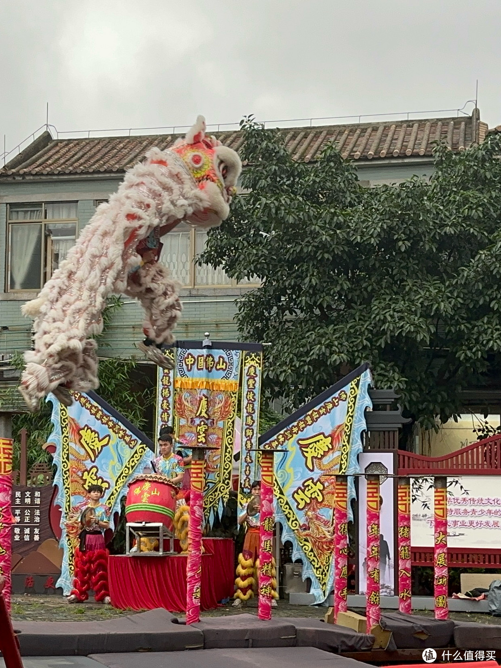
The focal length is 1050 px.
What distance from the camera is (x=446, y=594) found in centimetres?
930

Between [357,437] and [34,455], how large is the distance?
5.59 meters

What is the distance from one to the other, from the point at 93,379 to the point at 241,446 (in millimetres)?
7498

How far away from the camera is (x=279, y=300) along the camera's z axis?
1534 cm

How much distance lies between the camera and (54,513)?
1270 cm

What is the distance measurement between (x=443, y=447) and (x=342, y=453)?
6.15 metres

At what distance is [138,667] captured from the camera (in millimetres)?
6926

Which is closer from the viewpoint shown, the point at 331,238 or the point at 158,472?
the point at 158,472

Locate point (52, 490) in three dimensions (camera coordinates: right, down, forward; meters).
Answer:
(-2.42, 1.91, 12.80)

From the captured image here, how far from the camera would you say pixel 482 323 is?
14.2m

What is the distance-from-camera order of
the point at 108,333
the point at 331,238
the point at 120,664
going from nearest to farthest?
1. the point at 120,664
2. the point at 331,238
3. the point at 108,333

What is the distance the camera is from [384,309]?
14133 millimetres

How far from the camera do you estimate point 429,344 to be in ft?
47.7

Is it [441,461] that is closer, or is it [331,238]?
[441,461]

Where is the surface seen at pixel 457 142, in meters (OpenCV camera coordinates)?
(3.60, -3.35, 18.28)

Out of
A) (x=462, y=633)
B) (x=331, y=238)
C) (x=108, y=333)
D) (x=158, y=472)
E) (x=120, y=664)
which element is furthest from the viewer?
(x=108, y=333)

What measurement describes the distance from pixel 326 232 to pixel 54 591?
5.87 meters

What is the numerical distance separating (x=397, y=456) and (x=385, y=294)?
9.97 feet

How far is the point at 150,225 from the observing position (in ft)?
16.1

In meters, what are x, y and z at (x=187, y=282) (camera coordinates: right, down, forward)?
(-1.08, -0.88, 17.83)

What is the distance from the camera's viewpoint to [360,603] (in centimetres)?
1166

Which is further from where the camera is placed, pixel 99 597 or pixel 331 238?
pixel 331 238

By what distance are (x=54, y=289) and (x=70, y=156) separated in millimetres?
14992
